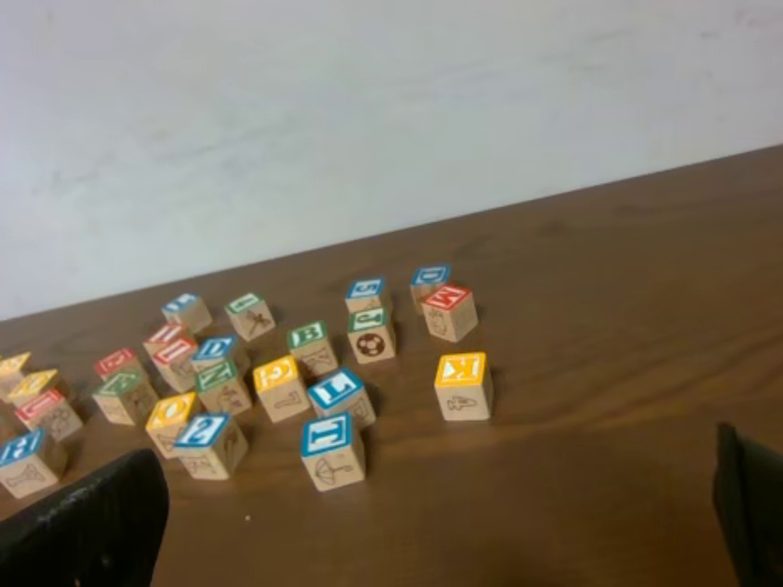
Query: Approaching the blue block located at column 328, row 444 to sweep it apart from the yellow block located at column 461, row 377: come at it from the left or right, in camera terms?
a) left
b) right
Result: b) right
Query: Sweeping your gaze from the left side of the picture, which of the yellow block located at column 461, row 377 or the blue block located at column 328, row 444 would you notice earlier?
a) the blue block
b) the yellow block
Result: a) the blue block
